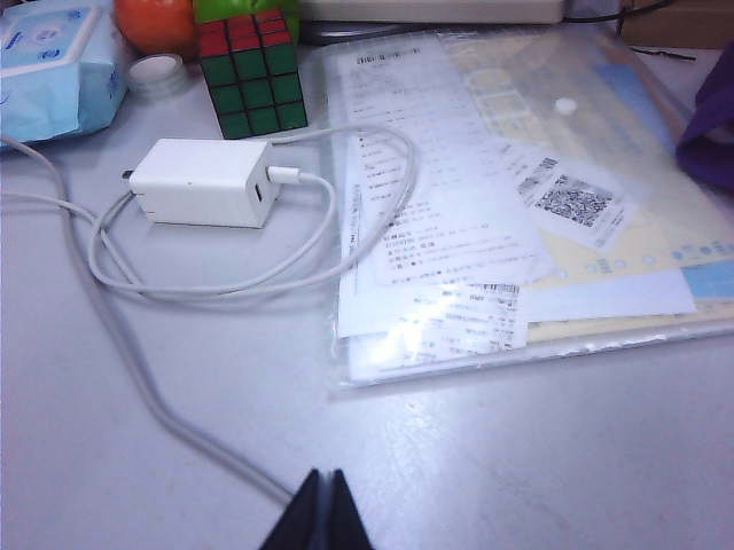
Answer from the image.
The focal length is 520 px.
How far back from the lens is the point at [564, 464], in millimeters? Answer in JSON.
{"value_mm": 184}
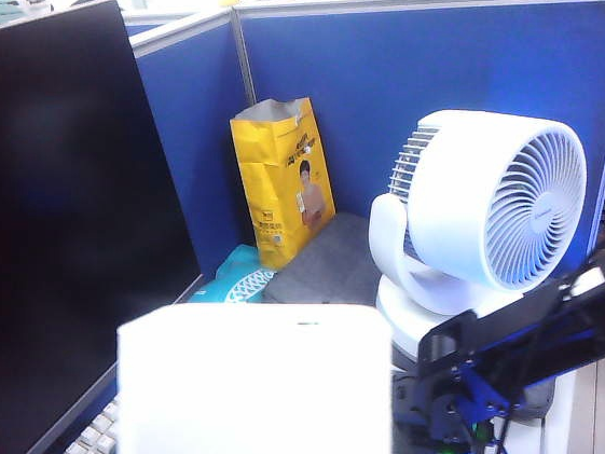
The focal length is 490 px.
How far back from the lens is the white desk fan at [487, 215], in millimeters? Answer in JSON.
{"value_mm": 480}
